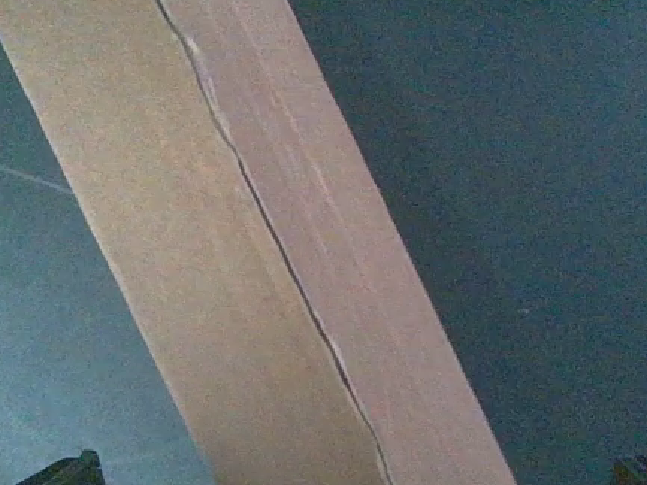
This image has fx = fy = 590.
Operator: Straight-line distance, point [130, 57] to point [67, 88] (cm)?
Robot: about 1.4 centimeters
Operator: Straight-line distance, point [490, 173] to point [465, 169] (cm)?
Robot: about 1.0 centimeters
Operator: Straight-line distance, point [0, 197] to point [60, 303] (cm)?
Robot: about 3.9 centimeters
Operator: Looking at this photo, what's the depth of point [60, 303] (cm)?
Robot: about 19.2 centimeters
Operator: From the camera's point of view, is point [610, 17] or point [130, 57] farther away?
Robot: point [610, 17]
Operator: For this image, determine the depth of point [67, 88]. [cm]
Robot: about 11.0 centimeters
